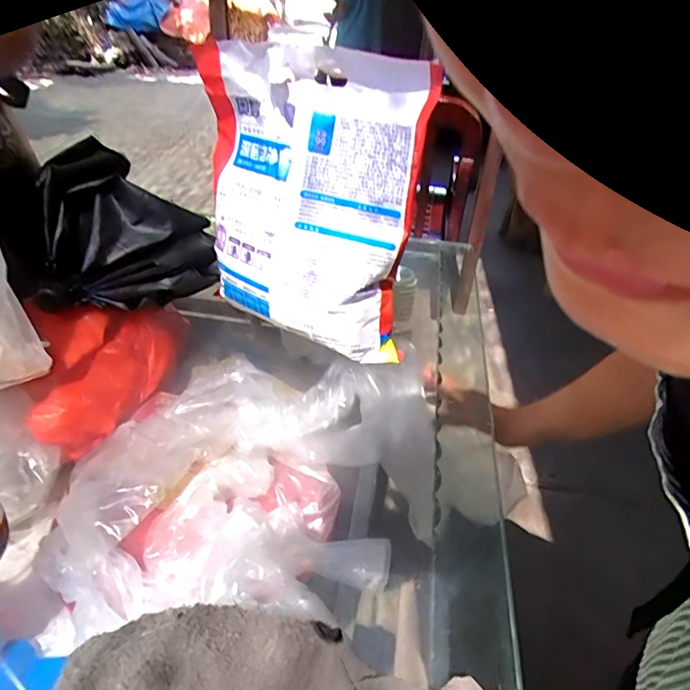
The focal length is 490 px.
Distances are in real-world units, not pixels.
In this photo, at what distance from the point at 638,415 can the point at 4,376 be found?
0.681 m

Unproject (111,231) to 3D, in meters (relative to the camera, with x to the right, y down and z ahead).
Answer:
(-0.296, -0.144, 0.624)

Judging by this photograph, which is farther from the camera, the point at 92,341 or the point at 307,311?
the point at 92,341

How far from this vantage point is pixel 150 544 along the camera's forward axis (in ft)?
1.600

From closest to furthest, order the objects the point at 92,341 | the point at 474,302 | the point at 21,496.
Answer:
the point at 21,496
the point at 92,341
the point at 474,302

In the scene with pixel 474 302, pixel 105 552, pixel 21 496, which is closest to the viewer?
pixel 105 552

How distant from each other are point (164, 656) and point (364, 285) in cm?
36.1

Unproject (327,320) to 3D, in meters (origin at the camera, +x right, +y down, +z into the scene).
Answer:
(-0.020, -0.027, 0.547)

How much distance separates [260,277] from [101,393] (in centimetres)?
22.3

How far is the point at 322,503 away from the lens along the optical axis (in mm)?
560

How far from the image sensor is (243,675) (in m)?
0.276

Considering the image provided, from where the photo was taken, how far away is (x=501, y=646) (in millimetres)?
346

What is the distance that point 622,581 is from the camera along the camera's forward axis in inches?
41.53

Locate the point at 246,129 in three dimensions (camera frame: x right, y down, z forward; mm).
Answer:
(-112, -244, 559)

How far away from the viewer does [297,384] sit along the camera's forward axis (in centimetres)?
69.4

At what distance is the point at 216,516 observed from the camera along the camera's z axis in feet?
1.689

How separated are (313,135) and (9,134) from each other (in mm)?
378

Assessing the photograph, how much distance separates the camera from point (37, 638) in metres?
0.450

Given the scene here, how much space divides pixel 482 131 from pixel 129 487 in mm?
1597

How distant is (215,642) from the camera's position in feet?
0.924

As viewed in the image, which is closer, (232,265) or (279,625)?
(279,625)

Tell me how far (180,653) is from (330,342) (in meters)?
0.350

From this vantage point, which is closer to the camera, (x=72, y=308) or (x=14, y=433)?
(x=14, y=433)
